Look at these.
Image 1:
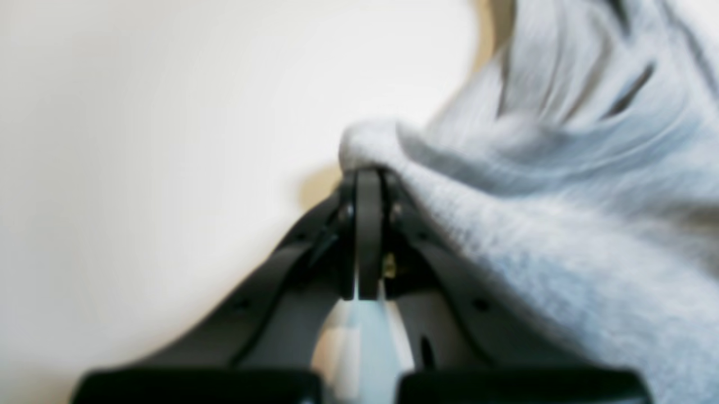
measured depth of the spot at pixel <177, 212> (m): 0.153
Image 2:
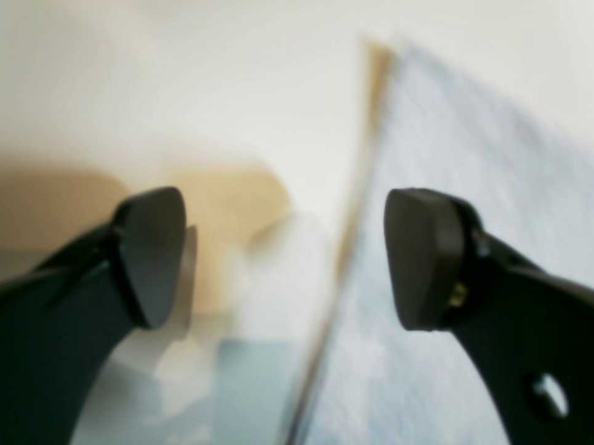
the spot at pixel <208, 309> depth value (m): 0.142
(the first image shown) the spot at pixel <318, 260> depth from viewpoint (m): 0.082
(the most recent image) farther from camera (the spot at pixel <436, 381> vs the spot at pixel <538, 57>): spot at pixel <538, 57>
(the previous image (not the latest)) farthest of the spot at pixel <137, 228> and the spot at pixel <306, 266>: spot at pixel <137, 228>
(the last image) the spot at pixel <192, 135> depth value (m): 0.152
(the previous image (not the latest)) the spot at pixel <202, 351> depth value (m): 0.052
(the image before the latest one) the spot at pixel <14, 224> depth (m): 0.153
